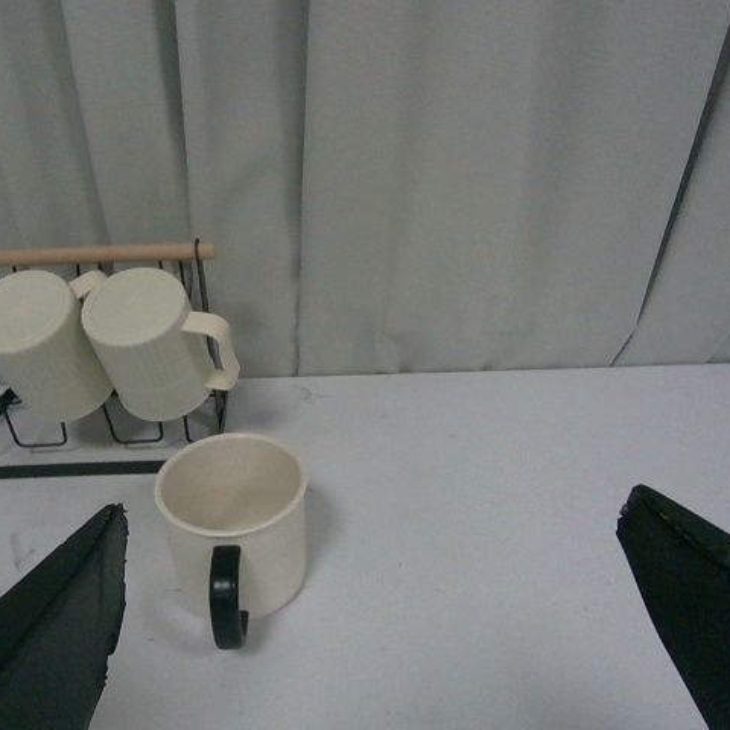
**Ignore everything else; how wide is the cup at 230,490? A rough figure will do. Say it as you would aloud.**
seventy-nine millimetres

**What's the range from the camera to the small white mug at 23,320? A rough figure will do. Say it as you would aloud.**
four hundred thirteen millimetres

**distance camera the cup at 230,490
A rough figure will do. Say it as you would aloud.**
four hundred thirty-two millimetres

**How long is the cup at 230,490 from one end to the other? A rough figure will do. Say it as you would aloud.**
one hundred nineteen millimetres

